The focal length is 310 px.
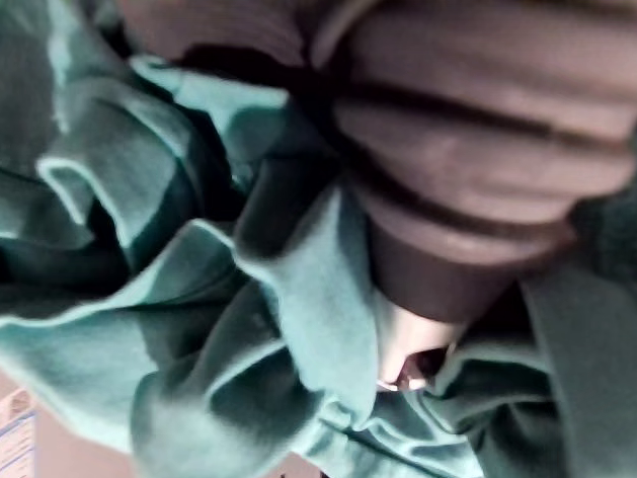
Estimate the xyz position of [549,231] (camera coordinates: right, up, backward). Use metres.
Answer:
(0.046, 0.001, -0.060)

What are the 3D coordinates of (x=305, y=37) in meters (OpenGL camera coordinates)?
(-0.003, 0.042, -0.066)

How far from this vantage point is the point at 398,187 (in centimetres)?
6.1

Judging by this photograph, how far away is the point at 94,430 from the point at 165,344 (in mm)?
42

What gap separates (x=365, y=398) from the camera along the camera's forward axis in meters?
0.083

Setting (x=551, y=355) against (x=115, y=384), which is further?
(x=115, y=384)

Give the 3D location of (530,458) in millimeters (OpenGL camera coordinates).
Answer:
(56, -58, -78)

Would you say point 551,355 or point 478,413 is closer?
point 551,355

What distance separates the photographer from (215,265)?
73mm

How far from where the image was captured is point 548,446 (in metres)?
0.069

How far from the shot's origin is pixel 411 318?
0.234 feet

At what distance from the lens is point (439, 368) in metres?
0.078

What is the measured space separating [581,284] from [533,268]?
1.3 cm

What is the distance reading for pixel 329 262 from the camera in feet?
0.219

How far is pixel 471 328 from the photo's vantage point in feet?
0.239

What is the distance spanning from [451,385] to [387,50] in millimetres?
78

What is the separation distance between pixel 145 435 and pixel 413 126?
88 millimetres

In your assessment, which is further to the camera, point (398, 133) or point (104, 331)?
point (104, 331)

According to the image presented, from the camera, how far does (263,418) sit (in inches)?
2.82

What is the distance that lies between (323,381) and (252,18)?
0.083m
